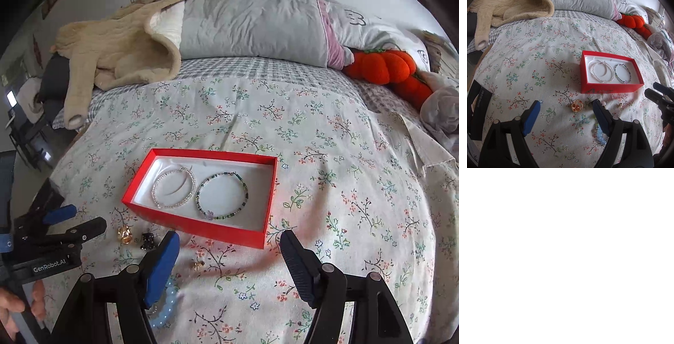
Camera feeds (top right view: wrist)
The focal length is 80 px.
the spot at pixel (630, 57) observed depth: 28.3 centimeters.
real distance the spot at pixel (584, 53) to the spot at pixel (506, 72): 23.0 centimeters.
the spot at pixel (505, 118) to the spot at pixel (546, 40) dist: 30.5 centimeters.
